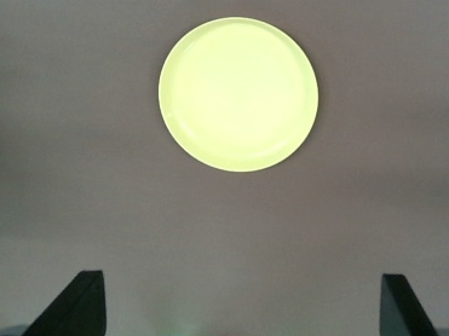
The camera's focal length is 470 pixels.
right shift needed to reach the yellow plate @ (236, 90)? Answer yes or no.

No.

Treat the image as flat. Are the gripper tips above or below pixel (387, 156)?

Below.

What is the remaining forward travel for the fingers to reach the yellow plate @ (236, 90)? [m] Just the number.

0.400

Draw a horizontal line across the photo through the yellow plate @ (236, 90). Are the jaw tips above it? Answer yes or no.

No.

